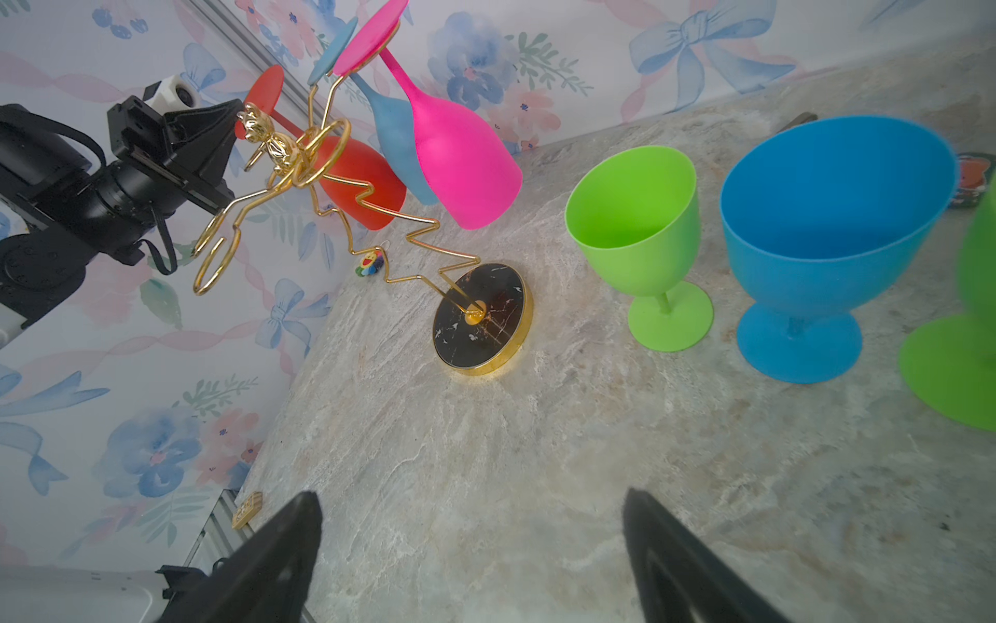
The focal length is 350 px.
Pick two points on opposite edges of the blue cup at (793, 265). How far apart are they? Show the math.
Physical span ≈ 17.9 cm
Endpoints: (742, 353), (880, 117)
Span in the image = √((880 − 742)² + (353 − 117)²) = 273 px
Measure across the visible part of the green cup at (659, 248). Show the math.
Physical span ≈ 7.4 cm
Endpoints: (587, 258), (699, 244)
Span in the image = √((699 − 587)² + (258 − 244)²) = 113 px
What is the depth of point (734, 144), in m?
0.39
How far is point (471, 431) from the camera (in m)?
0.42
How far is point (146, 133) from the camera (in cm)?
32.9
